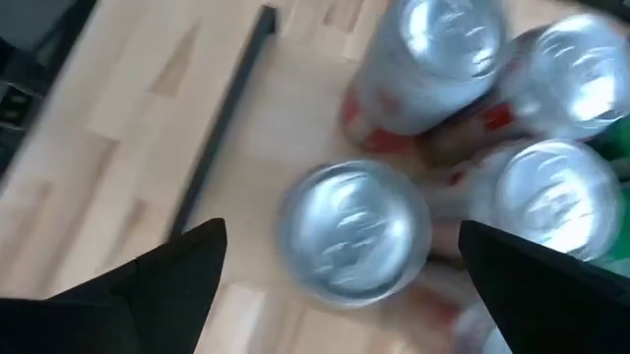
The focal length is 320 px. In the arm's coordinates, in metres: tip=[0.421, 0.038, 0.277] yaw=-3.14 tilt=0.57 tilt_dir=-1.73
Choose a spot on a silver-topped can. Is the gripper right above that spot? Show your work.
Silver-topped can: at (355, 226)
Going straight down, the gripper lands at: (343, 232)
Error right in the picture ≈ 0.005 m
Error up in the picture ≈ 0.002 m
Picture right, in the arm's axes = (cos(yaw), sin(yaw)) = (cos(-3.14), sin(-3.14)) = (-1.000, -0.002)
Picture up, in the arm's axes = (-sin(yaw), cos(yaw)) = (0.002, -1.000)
Move = error right * picture right + error up * picture up = 0.005 * (-1.000, -0.002) + 0.002 * (0.002, -1.000) = (-0.005, -0.002) m
Target = tip + move = (0.421, 0.038) + (-0.005, -0.002) = (0.416, 0.036) m
Distance to move = sqrt((-0.005)^2 + (-0.002)^2) = 0.005 m
Lined up (within 0.02 m)? 0.005 < 0.02, so yes
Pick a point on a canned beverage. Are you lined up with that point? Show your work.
Canned beverage: at (558, 98)
Going straight down, the gripper lands at: (343, 232)
Error right in the picture ≈ 0.101 m
Error up in the picture ≈ 0.062 m
Picture right, in the arm's axes = (cos(yaw), sin(yaw)) = (cos(-3.14), sin(-3.14)) = (-1.000, -0.002)
Picture up, in the arm's axes = (-sin(yaw), cos(yaw)) = (0.002, -1.000)
Move = error right * picture right + error up * picture up = 0.101 * (-1.000, -0.002) + 0.062 * (0.002, -1.000) = (-0.101, -0.062) m
Target = tip + move = (0.421, 0.038) + (-0.101, -0.062) = (0.320, -0.024) m
Distance to move = sqrt((-0.101)^2 + (-0.062)^2) = 0.119 m
Lined up (within 0.02 m)? 0.119 >= 0.02, so no
